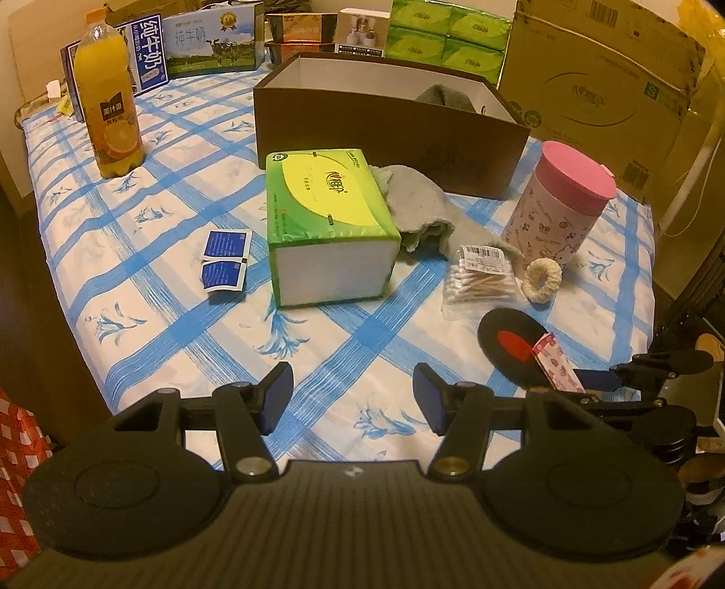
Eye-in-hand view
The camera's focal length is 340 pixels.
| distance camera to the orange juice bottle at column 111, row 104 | 34 cm |
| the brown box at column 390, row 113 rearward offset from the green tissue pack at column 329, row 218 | 11 cm |
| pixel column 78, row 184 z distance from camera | 40 cm |
